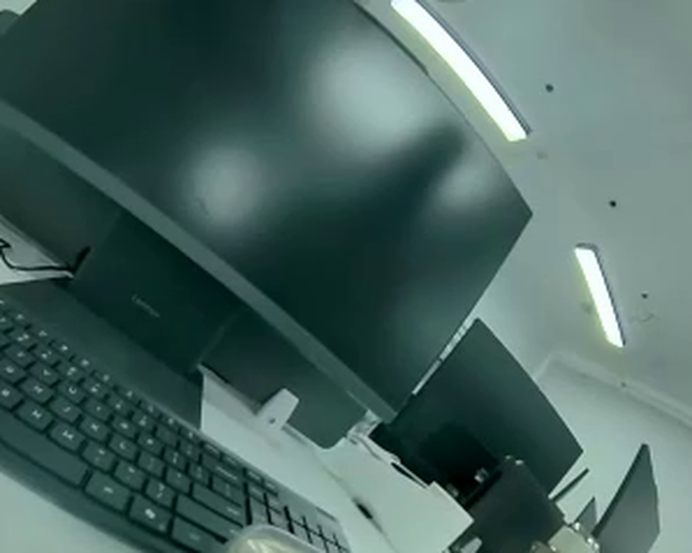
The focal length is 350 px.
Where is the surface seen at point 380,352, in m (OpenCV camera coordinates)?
(0.036, 0.073, 0.346)

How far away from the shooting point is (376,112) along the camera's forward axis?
356 millimetres

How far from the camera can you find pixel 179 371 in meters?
0.341

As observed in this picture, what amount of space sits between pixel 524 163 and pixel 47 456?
11.368 feet

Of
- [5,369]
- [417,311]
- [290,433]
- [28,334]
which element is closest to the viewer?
[5,369]

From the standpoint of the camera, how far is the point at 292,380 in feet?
1.582

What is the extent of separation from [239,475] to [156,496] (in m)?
0.093

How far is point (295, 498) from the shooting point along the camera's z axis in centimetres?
24.9

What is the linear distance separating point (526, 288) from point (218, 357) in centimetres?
376.2

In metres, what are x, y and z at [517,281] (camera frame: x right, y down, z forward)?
(1.708, -0.018, 3.605)

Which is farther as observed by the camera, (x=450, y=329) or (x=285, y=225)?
(x=450, y=329)

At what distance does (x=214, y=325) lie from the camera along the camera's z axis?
356 mm

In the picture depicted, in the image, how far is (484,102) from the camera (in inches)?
91.57

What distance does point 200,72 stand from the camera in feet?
0.946

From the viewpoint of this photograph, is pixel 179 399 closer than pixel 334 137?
Yes

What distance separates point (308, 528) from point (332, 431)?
29.1 cm

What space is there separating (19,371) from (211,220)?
189 millimetres

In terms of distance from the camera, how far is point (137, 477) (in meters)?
0.132

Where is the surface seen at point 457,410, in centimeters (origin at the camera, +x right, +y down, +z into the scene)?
(29.3, 32.0, 85.6)

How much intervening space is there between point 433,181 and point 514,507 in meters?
0.749

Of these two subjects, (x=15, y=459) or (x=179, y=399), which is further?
(x=179, y=399)

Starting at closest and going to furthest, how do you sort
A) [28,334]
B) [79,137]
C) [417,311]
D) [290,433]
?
[28,334] → [79,137] → [417,311] → [290,433]

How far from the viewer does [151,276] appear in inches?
13.02
